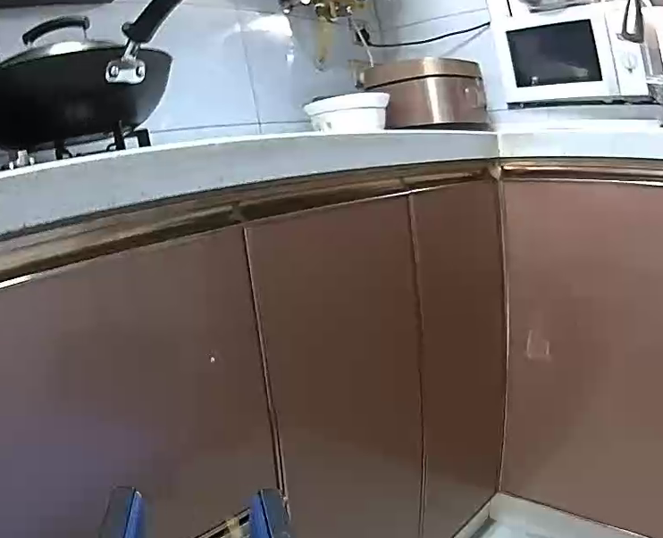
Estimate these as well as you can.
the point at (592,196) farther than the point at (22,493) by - 487 mm
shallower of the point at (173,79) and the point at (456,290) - the point at (456,290)
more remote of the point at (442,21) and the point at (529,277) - the point at (442,21)
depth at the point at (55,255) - 374 mm
